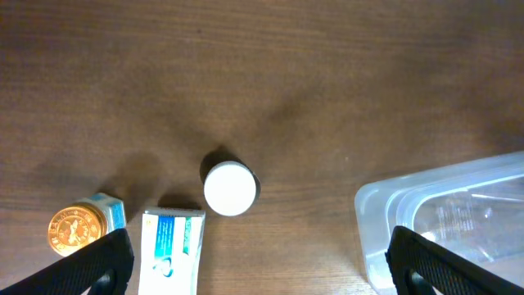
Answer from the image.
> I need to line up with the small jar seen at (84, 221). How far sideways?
Left 133 millimeters
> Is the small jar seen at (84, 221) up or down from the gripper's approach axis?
Down
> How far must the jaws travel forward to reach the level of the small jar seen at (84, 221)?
82 millimeters
